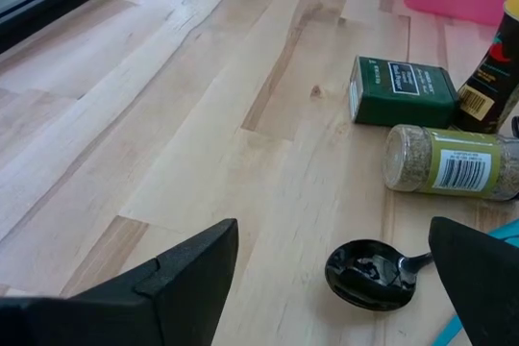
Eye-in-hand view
**Question:** how far forward along the gripper's axis is the green box @ (x=403, y=92) relative to the finger tips
In centimetres, please. Use a full sentence.
**Answer:** The remaining forward travel before the fingers are even with the green box @ (x=403, y=92) is 15.6cm.

**Question:** Robot, how far forward along the gripper's axis is the black spoon @ (x=371, y=273) from your fingertips, in centimetres? Use a full sentence.
**Answer:** The black spoon @ (x=371, y=273) lies ahead of the gripper tips, along the gripper axis, by 3.6cm.

**Question:** With 20cm more along my pointing direction, would I still be short of the herb jar @ (x=497, y=167)? Write 1 for yes and 0 for no.
**Answer:** 0

**Question:** If you want to line up with the herb jar @ (x=497, y=167), is it a left or a right move? Use a full sentence.
**Answer:** The lateral correction needed for the herb jar @ (x=497, y=167) is to the right.

**Question:** Please say whether the green box @ (x=403, y=92) lies to the right of the robot's hand. Write 1 for yes and 0 for no.
**Answer:** 1

**Question:** hmm, the black spoon @ (x=371, y=273)... left of my hand or right? Use a full sentence.
**Answer:** To bring the tool in line with the black spoon @ (x=371, y=273), nudge it right.

**Question:** In the picture from the camera on the wrist, what's the up/down difference between the green box @ (x=403, y=92) and the gripper's direction line, in centimetres? Use a full sentence.
**Answer:** In gripper coordinates, the vertical delta from the gripper's pointing axis to the green box @ (x=403, y=92) is 3.4cm up.

